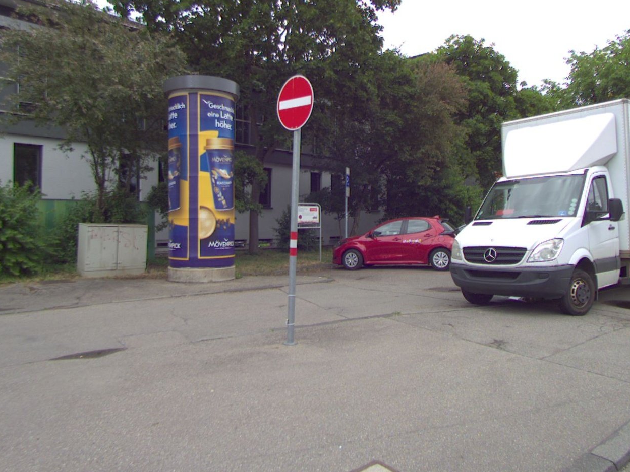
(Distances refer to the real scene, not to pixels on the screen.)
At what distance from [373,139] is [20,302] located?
39.4 feet

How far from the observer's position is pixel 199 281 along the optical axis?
1032cm

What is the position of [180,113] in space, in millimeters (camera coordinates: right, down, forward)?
(-2788, -2464, 10295)

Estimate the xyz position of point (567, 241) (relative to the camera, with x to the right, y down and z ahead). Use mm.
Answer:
(3582, 68, 7136)

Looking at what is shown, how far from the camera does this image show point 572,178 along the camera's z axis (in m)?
9.02

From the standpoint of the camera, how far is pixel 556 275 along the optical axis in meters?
7.16

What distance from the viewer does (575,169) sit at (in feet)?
27.0

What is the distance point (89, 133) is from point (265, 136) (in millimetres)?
6413

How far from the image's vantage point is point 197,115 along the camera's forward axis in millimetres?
10237

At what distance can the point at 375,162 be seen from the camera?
2070 cm

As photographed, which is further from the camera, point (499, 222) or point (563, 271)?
point (499, 222)

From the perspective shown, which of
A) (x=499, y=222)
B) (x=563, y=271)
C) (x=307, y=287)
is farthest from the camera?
(x=307, y=287)

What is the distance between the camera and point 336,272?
13.4m

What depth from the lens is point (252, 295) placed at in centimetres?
903

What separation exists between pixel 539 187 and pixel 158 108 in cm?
870

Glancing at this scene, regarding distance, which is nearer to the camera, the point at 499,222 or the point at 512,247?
the point at 512,247

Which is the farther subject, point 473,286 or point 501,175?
point 501,175

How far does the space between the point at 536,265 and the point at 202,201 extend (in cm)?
642

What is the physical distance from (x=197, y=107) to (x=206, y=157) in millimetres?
1000

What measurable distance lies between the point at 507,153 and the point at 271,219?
46.1 feet

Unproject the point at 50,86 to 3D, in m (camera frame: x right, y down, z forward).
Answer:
(-5.41, -2.93, 10.09)

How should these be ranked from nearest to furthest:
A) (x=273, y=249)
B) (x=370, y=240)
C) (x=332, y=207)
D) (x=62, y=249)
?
1. (x=62, y=249)
2. (x=370, y=240)
3. (x=273, y=249)
4. (x=332, y=207)

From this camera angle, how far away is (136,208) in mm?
14346
